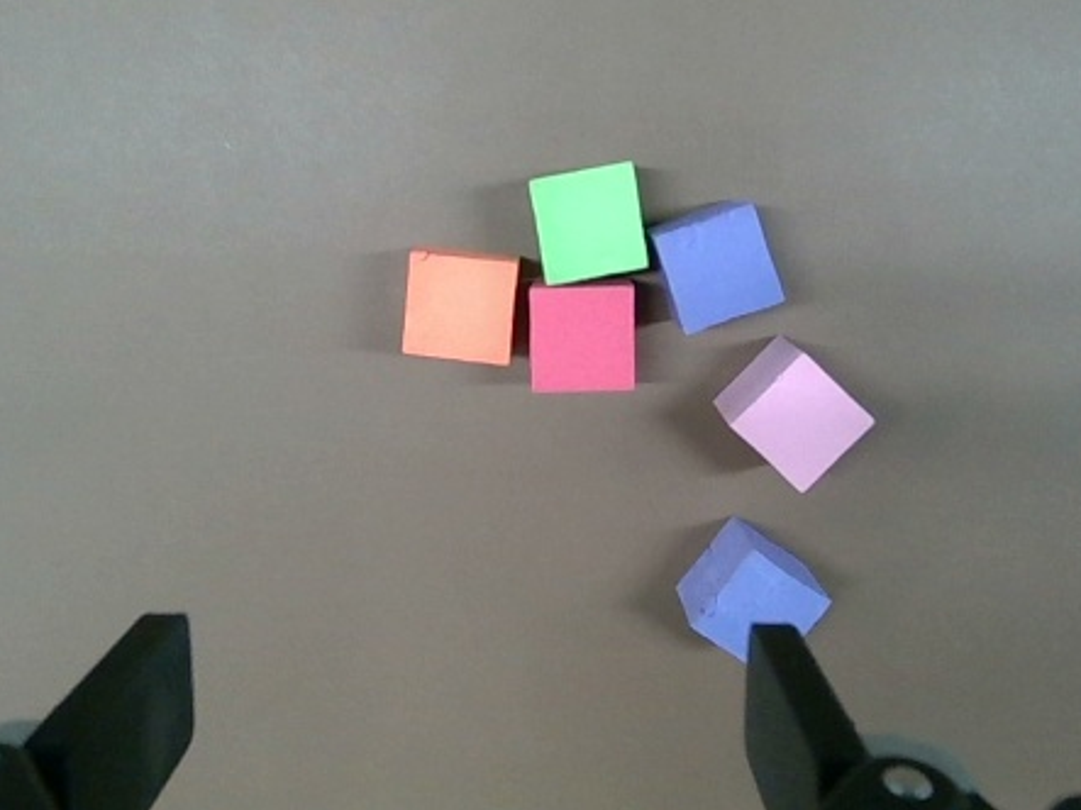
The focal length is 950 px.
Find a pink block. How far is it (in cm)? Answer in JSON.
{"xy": [579, 323], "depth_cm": 54.2}
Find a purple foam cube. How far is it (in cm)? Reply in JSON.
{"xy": [721, 269], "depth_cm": 53.7}
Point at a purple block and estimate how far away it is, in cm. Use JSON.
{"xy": [784, 403], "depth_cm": 54.3}
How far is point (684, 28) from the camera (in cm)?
57.6
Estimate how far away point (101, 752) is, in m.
0.12
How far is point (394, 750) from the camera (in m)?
0.64
